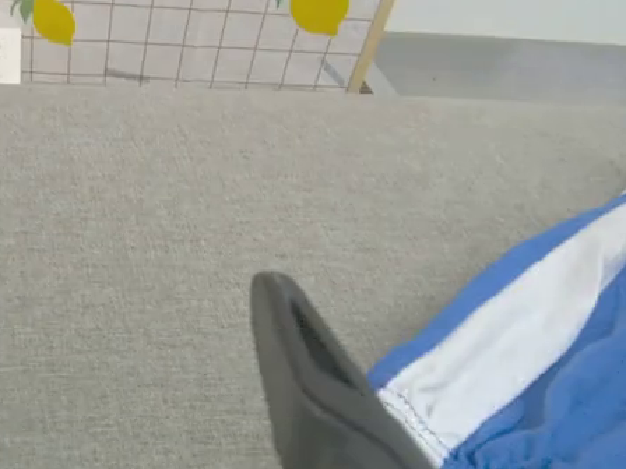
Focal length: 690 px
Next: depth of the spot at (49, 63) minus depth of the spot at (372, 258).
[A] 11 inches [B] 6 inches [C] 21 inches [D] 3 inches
C
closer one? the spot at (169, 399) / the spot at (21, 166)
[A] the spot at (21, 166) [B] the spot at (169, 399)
B
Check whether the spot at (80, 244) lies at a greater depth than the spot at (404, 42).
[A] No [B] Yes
A
